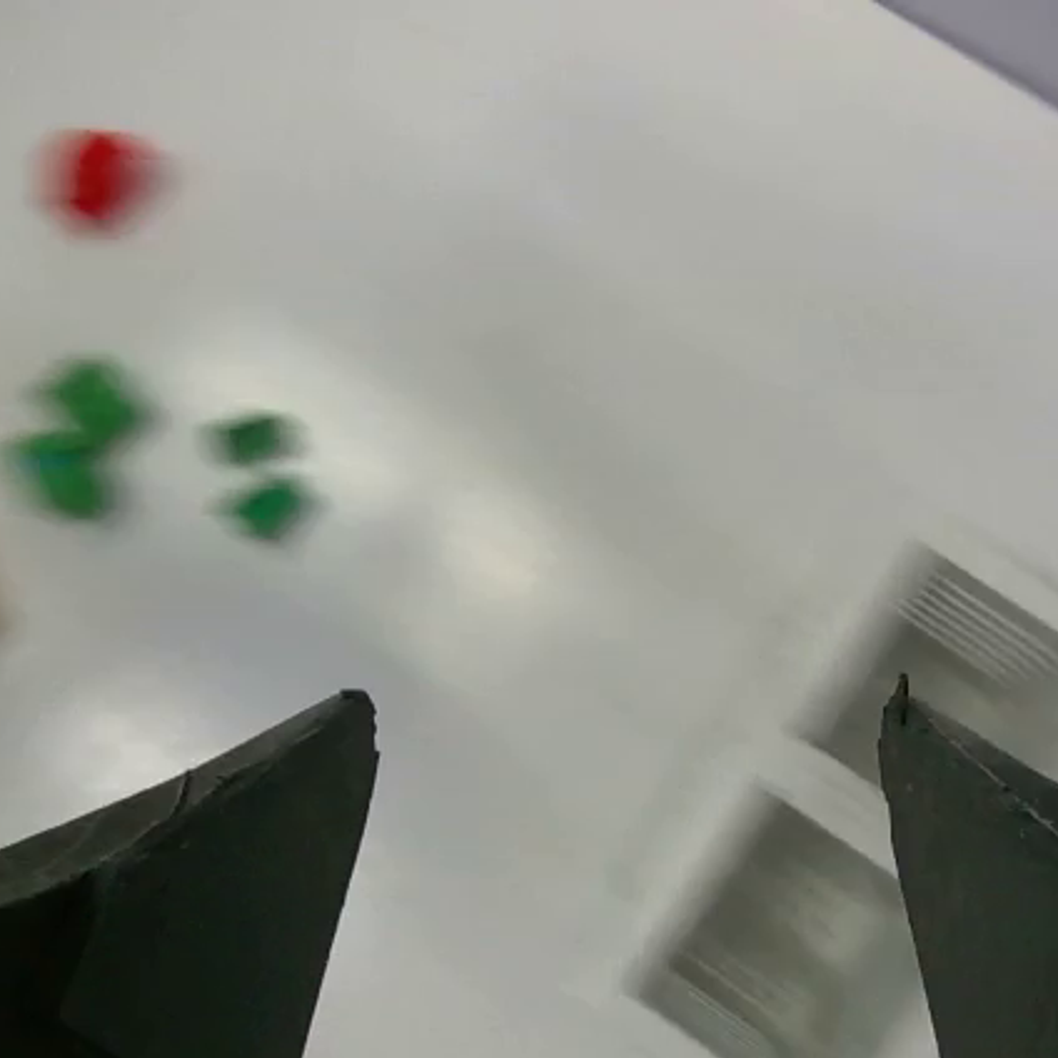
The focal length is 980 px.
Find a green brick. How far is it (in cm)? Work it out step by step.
Pixel: (93, 393)
Endpoints: (70, 422), (125, 380)
Size in the image = sqrt((125 - 70)^2 + (422 - 380)^2) = 69 px
Real size: about 3.1 cm
Distance = focal length * real size / size in the image = 980 * 3.1 / 69 = 44.0 cm
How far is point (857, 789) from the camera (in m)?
0.299
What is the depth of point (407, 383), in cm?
46.1
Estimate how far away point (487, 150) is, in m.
0.482
